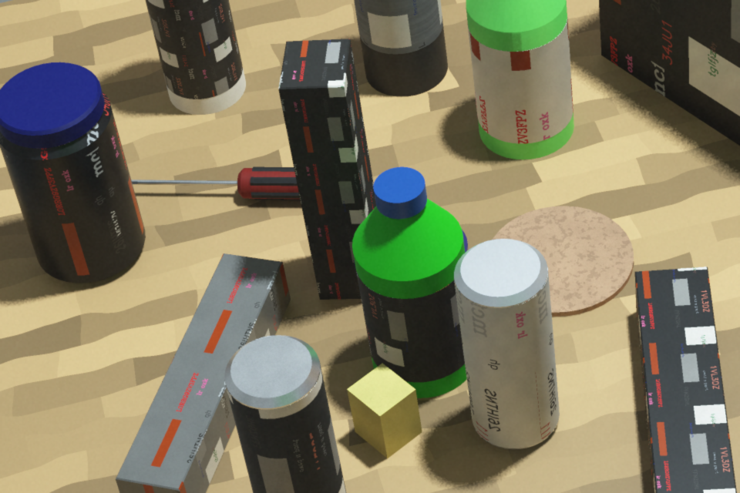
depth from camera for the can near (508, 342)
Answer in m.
1.2 m

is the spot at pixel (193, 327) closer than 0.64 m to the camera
no

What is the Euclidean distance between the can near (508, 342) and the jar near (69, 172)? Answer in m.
0.3 m

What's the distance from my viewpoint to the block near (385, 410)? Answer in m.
1.2 m

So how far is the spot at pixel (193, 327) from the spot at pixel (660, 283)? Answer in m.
0.3 m

